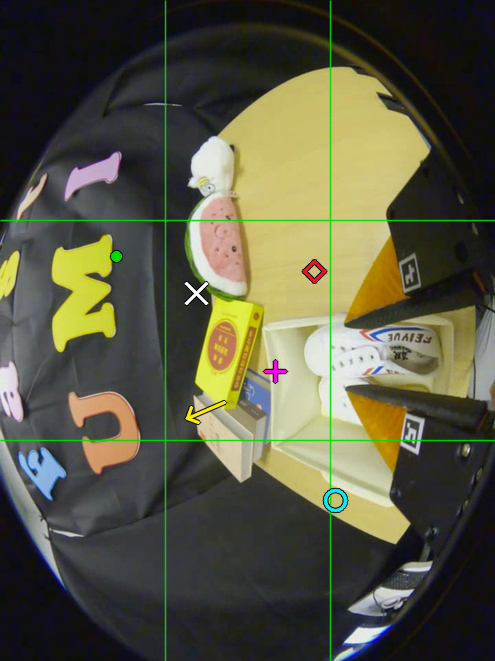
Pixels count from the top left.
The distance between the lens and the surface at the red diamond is 15 inches.
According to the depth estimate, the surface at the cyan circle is 14 inches from the camera.
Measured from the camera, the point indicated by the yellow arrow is 31 inches away.
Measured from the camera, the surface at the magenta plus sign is 11 inches away.
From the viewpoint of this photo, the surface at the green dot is 24 inches away.
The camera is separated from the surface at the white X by 32 inches.
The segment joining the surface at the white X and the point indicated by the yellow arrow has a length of 19 inches.
